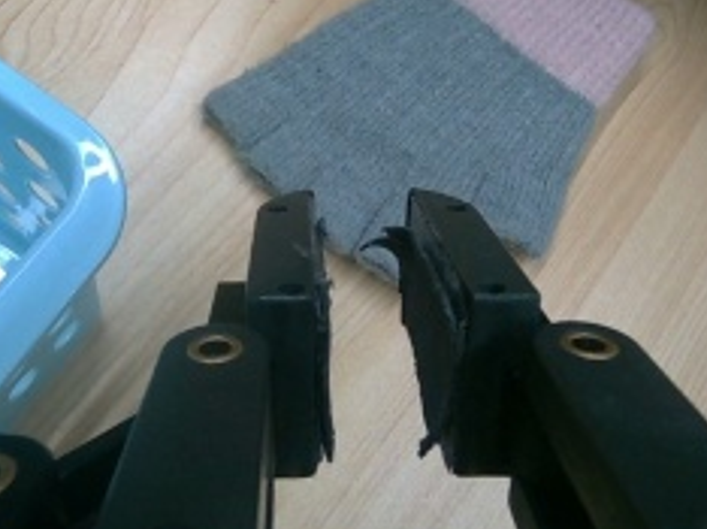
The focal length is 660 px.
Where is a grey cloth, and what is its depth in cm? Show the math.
Location: (400, 104)
Edge pixels: (294, 45), (549, 244)
Size in the image = sqrt((549 - 294)**2 + (244 - 45)**2) = 323 px
Actual size ~ 11.1 cm
Depth = focal length * actual size / size in the image = 660 * 11.1 / 323 = 22.7 cm
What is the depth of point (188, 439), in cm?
6.3
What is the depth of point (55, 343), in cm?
15.5
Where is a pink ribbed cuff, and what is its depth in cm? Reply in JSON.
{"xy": [578, 25], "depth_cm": 26.5}
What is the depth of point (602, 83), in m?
0.256
